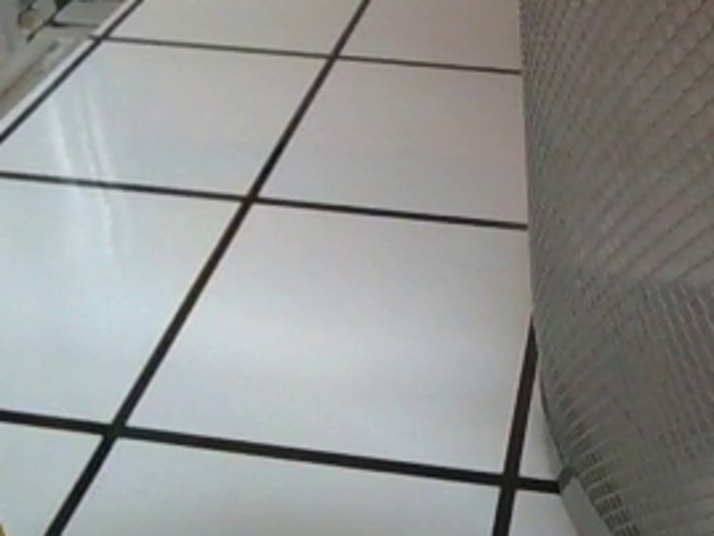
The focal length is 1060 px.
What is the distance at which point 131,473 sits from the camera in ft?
0.873

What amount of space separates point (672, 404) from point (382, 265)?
14.9 cm

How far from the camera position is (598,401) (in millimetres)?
210

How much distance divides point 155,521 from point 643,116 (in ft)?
0.507

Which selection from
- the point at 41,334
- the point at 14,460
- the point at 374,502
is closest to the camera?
the point at 374,502

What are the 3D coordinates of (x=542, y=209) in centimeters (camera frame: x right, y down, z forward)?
(3.8, -1.2, 21.3)

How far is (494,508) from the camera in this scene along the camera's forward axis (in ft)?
0.812

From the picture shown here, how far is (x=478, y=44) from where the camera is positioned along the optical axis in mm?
428

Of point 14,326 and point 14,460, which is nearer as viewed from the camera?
point 14,460

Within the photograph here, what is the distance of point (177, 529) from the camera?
0.251 m

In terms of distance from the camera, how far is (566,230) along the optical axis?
199mm

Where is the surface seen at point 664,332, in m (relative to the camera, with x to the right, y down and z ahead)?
(0.052, 0.011, 0.174)

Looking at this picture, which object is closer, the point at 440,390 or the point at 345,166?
the point at 440,390

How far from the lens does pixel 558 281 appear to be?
0.703 feet

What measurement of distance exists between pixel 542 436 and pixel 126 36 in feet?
0.896

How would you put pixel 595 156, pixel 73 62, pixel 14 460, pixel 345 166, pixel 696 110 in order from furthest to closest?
pixel 73 62, pixel 345 166, pixel 14 460, pixel 595 156, pixel 696 110

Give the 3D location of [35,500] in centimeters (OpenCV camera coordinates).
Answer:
(-7.3, 5.3, 26.2)

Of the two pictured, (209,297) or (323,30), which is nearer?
(209,297)

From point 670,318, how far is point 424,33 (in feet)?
0.944

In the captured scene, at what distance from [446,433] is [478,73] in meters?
0.185

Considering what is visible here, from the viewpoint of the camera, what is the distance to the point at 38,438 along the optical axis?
277 mm

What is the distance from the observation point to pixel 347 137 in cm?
37.8

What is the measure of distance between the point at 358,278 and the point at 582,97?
0.499 feet
